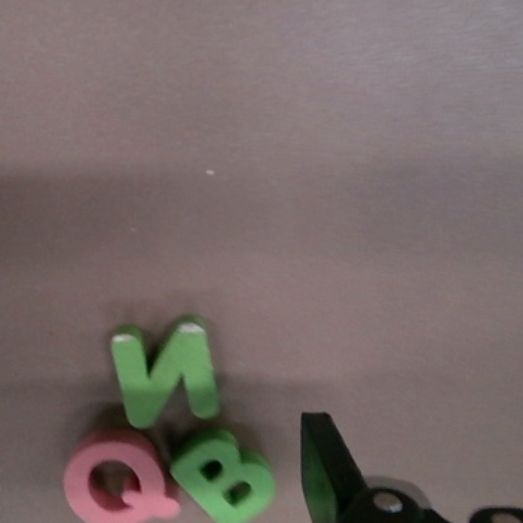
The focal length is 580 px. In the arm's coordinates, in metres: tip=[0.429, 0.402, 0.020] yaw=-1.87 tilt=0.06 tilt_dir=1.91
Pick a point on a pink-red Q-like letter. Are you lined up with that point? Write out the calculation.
Pink-red Q-like letter: pixel (119, 486)
Going straight down, the gripper lands at: (155, 394)
Error right in the picture ≈ -0.014 m
Error up in the picture ≈ -0.037 m
Picture right, in the arm's axes = (cos(yaw), sin(yaw)) = (cos(-1.87), sin(-1.87)) = (-0.295, -0.956)
Picture up, in the arm's axes = (-sin(yaw), cos(yaw)) = (0.956, -0.295)
Move = error right × picture right + error up × picture up = -0.014 × (-0.295, -0.956) + (-0.037) × (0.956, -0.295) = (-0.031, 0.024) m
New position = tip + move = (0.429, 0.402) + (-0.031, 0.024) = (0.398, 0.426) m
Distance to move = √((-0.031)² + 0.024²) = 0.039 m
Lined up (within 0.02 m)? 0.039 ≥ 0.02, so no
